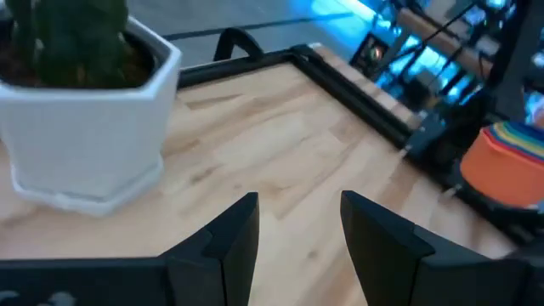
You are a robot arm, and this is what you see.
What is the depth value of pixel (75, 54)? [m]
0.187 meters
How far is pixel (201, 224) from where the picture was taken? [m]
0.300 meters
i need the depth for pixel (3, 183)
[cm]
26.2 centimeters
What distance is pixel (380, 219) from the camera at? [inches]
3.1 inches
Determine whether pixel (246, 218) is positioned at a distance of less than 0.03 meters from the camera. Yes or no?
No
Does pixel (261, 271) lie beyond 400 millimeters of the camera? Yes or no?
No
